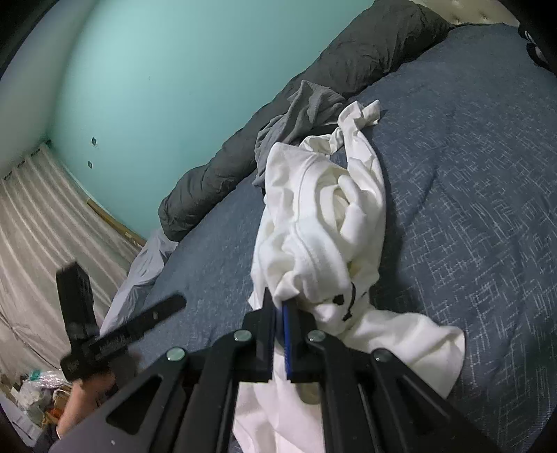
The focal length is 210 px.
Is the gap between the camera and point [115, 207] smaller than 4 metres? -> yep
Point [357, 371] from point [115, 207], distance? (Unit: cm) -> 224.1 centimetres
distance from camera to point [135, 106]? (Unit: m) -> 1.013 metres
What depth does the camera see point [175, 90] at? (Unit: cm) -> 95.4 centimetres
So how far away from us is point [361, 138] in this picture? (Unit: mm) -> 310 millimetres
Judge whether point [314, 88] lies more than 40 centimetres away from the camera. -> yep
